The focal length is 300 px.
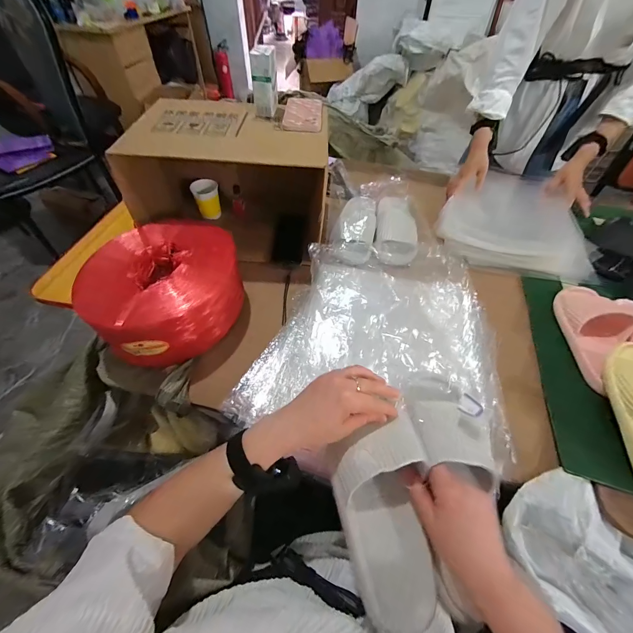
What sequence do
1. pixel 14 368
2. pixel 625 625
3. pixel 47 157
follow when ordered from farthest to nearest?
1. pixel 47 157
2. pixel 14 368
3. pixel 625 625

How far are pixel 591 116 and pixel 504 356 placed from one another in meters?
0.860

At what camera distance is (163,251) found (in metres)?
0.573

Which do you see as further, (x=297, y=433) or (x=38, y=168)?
(x=38, y=168)

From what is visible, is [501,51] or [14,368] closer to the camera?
[501,51]

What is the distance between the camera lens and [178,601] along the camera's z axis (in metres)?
0.347

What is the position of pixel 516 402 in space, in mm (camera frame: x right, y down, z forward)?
(345, 149, 517)

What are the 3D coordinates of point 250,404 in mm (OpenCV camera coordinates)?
(-111, 148, 500)

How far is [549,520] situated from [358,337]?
36.2 centimetres

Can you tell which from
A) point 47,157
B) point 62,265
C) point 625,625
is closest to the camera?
point 625,625

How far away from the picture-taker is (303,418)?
35.1 cm

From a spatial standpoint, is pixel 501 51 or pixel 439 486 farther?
pixel 501 51

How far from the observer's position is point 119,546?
272 millimetres

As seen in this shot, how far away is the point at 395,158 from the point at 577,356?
1.122m

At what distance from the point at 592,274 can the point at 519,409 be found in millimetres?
447

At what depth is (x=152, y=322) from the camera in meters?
0.467

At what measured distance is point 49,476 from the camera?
1.666 feet

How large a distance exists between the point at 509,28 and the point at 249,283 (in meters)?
0.908

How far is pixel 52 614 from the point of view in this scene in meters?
0.225

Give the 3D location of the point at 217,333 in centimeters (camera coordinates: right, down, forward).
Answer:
(-19.1, 3.3, 57.3)

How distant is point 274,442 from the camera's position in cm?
34.5

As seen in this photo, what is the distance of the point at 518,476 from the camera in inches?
17.88

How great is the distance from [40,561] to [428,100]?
2.803 meters
